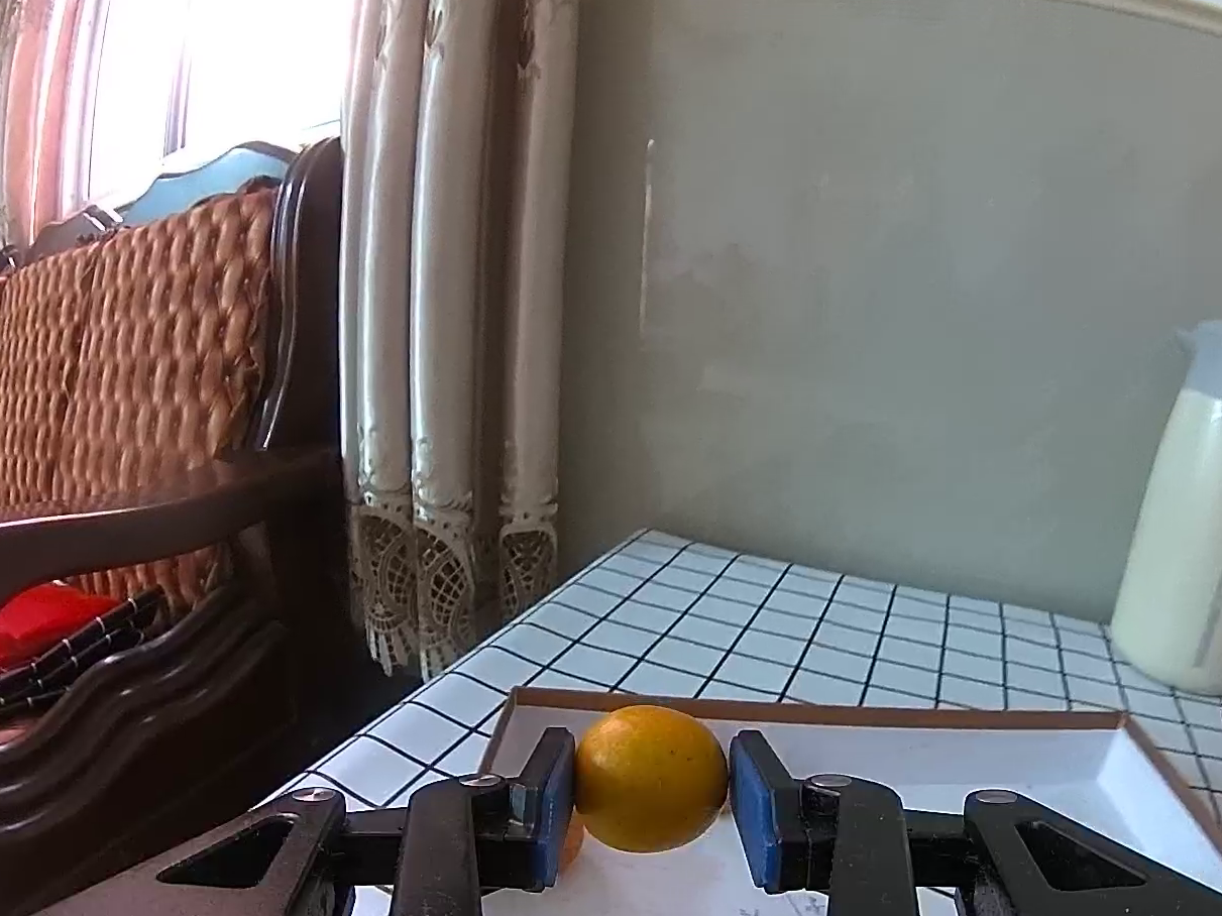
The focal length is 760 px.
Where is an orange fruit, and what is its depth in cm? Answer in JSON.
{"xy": [652, 774], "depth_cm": 13.6}
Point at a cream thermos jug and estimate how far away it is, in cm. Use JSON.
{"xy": [1207, 559], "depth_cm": 42.3}
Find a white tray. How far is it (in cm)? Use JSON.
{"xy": [1095, 769], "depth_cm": 35.1}
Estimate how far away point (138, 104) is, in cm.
99.6
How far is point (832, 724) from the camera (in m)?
0.349
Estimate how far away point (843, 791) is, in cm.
10.0
